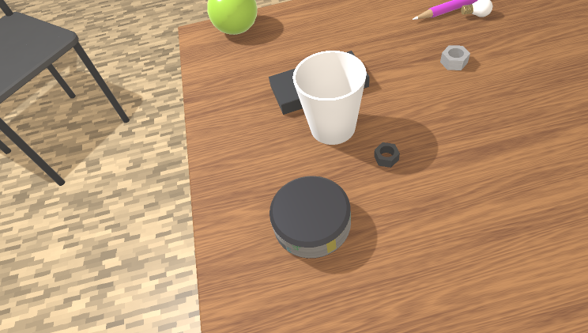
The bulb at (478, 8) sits 609 mm from the camera.
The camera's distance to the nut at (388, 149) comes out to 491 mm.
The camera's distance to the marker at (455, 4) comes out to 632 mm.
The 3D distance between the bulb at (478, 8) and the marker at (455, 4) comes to 37 mm.
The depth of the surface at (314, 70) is 494 mm.
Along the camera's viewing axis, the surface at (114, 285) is 1410 mm out.
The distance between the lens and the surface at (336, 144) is 514 mm.
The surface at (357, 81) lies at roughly 481 mm from the camera.
